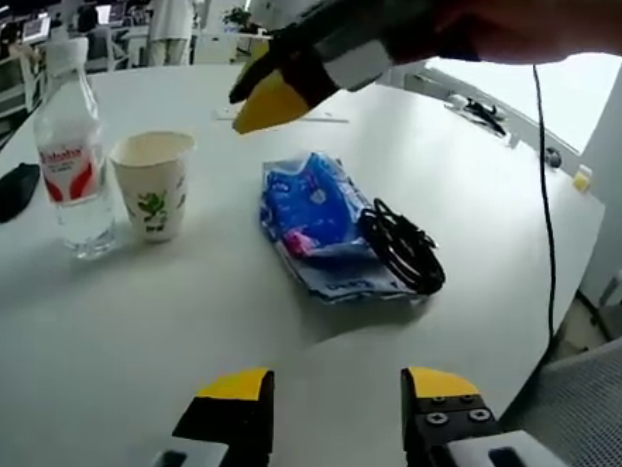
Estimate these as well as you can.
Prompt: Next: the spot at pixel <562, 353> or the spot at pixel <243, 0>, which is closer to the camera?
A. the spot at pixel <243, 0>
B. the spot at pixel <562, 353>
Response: B

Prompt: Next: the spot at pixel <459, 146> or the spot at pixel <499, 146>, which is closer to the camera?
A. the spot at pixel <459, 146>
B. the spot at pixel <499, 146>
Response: A

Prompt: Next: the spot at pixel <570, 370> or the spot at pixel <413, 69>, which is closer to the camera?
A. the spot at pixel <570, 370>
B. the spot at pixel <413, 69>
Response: A

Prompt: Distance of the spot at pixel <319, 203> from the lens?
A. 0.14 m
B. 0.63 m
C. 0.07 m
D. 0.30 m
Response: D

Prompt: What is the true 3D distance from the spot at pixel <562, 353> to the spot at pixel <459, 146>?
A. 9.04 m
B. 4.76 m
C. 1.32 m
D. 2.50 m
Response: C

